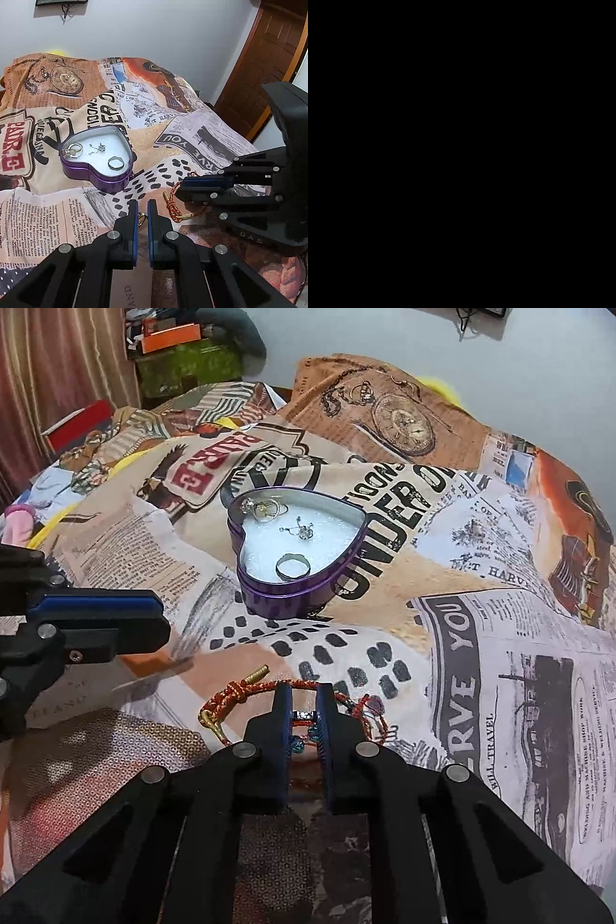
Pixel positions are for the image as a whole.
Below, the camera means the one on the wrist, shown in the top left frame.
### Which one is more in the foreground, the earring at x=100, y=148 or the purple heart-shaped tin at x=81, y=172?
The purple heart-shaped tin

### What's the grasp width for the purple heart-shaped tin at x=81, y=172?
9.8cm

